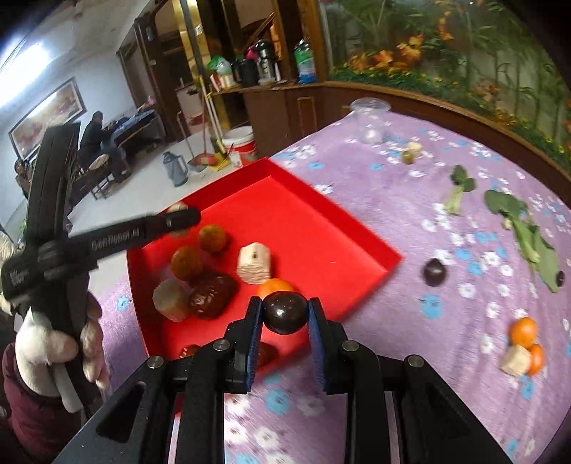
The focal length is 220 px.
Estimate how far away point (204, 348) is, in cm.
7.5
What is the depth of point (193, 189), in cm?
186.3
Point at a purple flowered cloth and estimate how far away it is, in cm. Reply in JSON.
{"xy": [392, 220], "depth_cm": 24.7}
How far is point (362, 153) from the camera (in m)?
0.363
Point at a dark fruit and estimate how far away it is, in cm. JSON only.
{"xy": [283, 312], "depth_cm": 10.6}
